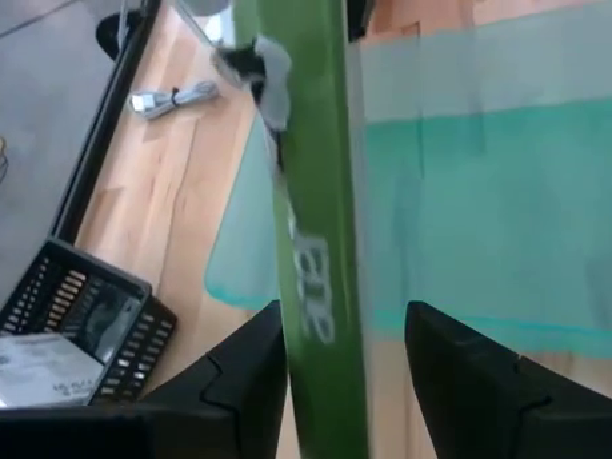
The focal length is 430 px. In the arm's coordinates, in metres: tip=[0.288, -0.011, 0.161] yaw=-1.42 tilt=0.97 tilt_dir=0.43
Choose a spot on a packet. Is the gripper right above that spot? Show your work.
Packet: at (312, 200)
Going straight down, the gripper lands at: (437, 425)
Gap right in the image ≈ 0.010 m (measured in the arm's xy plane; from this camera angle, the point appears left of the landing spot)
Gap up in the image ≈ -0.002 m
Image right, in the arm's axes = (cos(yaw), sin(yaw)) = (cos(-1.42), sin(-1.42)) = (0.150, -0.989)
Image up, in the arm's axes = (-sin(yaw), cos(yaw)) = (0.989, 0.150)
Move = gap right * image right + gap up * image up = 0.010 * (0.150, -0.989) + (-0.002) * (0.989, 0.150) = (0.000, -0.010) m
New position = tip + move = (0.288, -0.011) + (0.000, -0.010) = (0.288, -0.021) m
Distance to move = sqrt(0.000^2 + (-0.010)^2) = 0.010 m
Lined up (within 0.02 m)? 0.010 < 0.02, so yes
